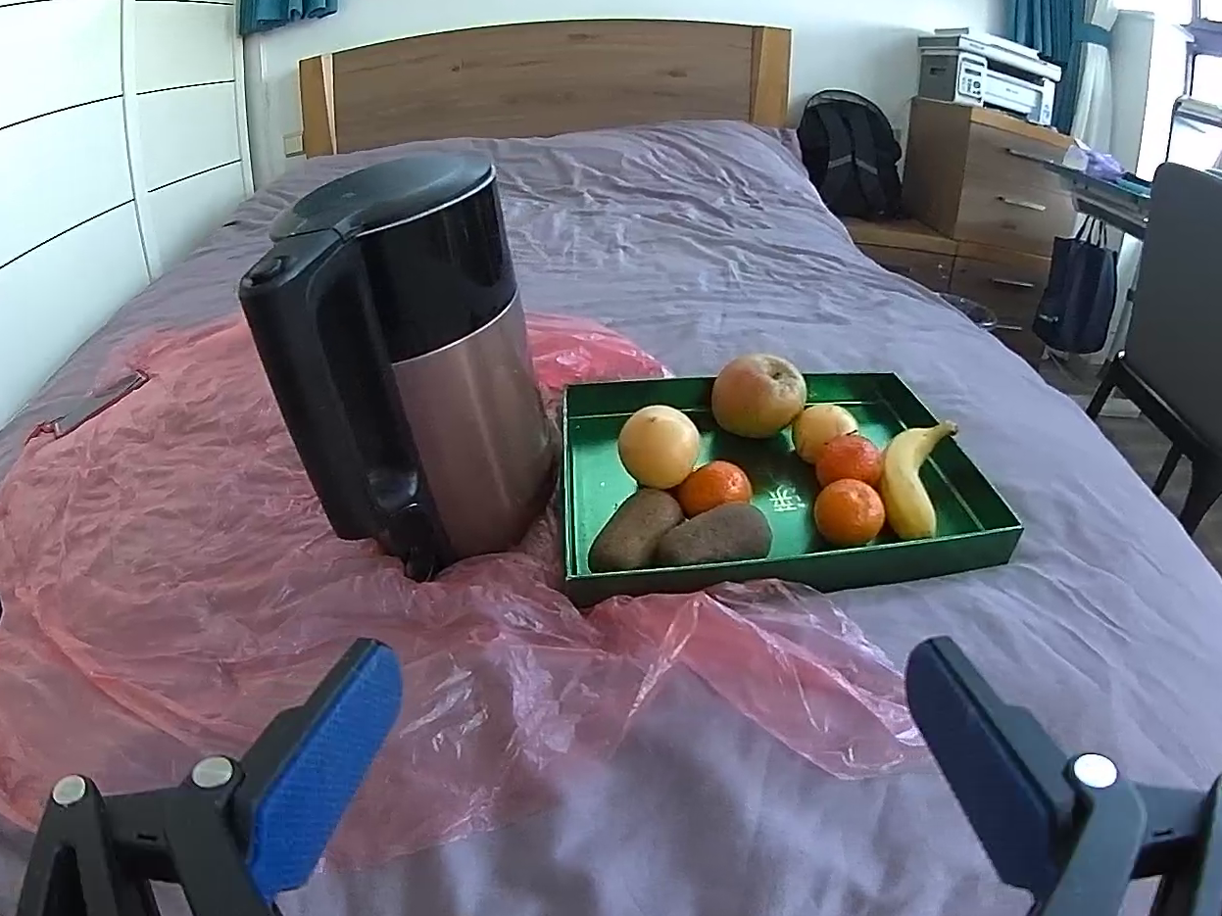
If the yellow banana gets towed away from the middle of the image, which side goes first, right or left?
Answer: Right.
If a card slides sideways across the lens and the pale orange located at (657, 446) is still visible after the upright black-and-copper kettle is hidden, which side did the card come from, left or right?
Answer: Left.
In this photo, which edge of the upright black-and-copper kettle faces toward the smaller yellowish fruit located at (824, 428): left or right?
Answer: Right.
If a cloth is pulled across the picture starting from the left edge, which gets covered first: the pale orange located at (657, 446) or the yellow banana?
Answer: The pale orange.
